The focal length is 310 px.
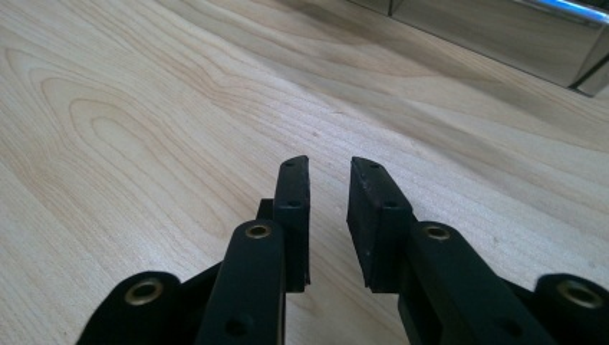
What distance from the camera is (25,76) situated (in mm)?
190

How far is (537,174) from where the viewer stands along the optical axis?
131mm

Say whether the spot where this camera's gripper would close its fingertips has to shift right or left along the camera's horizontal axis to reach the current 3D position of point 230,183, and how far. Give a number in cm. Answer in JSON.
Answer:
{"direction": "left", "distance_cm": 4.3}

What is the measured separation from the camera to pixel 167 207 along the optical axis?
144mm

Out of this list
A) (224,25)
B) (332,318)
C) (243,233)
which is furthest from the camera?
(224,25)

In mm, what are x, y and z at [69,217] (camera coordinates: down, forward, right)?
(22, 147, -111)

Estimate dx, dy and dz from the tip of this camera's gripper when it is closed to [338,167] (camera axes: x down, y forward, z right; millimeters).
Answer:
(-9, 30, 7)

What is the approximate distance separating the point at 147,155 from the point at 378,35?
13.8 cm

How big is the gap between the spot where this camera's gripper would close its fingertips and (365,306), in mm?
47

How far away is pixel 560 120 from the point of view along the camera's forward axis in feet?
0.456

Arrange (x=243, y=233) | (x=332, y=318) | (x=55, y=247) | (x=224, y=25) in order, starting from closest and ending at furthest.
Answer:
(x=243, y=233)
(x=332, y=318)
(x=55, y=247)
(x=224, y=25)

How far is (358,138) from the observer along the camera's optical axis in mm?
147

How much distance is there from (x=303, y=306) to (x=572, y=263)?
0.335 feet

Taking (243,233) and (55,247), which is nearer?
(243,233)

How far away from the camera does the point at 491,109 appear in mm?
145

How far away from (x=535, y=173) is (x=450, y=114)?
4.3cm

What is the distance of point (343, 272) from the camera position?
12.4 centimetres

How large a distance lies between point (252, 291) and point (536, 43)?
0.184 m

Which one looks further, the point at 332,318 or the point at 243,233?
the point at 332,318

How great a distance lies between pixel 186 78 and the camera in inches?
6.85

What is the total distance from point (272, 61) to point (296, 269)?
0.127 metres

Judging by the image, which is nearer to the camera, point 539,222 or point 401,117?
point 539,222

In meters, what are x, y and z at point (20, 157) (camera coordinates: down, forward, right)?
(-0.008, 0.165, -0.151)

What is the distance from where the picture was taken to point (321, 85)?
161 millimetres

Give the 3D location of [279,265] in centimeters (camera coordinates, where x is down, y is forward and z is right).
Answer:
(1.8, 6.1, -0.5)

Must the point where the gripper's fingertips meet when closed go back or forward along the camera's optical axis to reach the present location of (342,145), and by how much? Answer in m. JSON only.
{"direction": "forward", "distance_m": 0.034}

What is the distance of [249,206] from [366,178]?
0.219 ft
